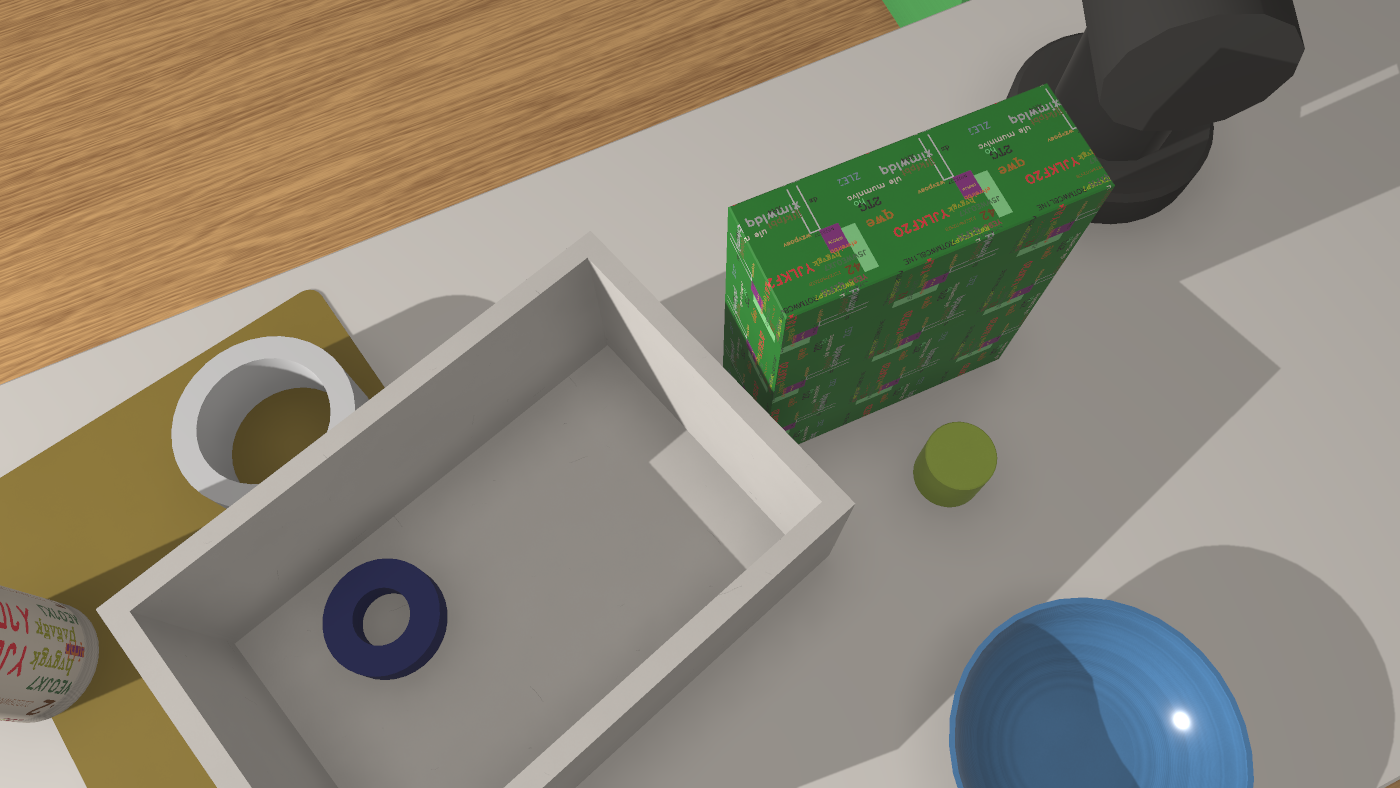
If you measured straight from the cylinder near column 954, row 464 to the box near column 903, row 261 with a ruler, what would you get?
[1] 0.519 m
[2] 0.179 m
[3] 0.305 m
[2] 0.179 m
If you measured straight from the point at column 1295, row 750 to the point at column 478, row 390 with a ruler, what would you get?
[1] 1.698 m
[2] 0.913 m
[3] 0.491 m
[3] 0.491 m
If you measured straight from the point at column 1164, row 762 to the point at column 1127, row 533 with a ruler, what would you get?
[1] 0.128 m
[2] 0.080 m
[1] 0.128 m
